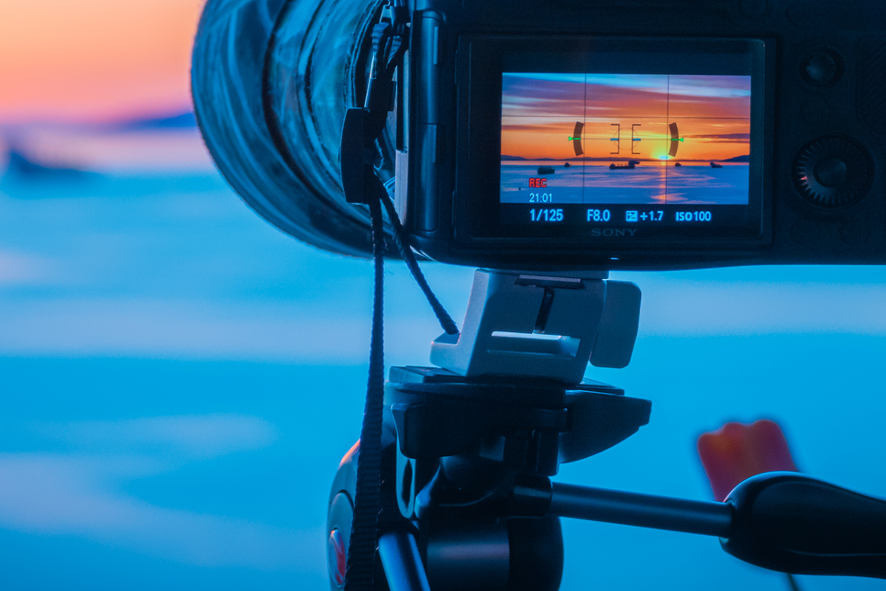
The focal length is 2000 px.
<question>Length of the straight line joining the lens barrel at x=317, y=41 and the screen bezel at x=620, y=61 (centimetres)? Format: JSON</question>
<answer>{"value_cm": 12.2}</answer>
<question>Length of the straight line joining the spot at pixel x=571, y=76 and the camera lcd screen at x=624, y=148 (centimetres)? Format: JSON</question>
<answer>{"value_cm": 2.2}</answer>
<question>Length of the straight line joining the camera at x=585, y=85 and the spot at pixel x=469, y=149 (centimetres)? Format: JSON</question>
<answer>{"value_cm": 3.3}</answer>
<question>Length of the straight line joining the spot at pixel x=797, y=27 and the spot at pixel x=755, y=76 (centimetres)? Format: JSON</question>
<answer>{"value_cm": 1.8}</answer>
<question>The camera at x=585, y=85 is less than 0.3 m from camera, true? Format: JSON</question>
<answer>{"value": false}</answer>
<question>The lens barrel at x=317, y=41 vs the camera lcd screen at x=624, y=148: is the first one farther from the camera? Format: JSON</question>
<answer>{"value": true}</answer>
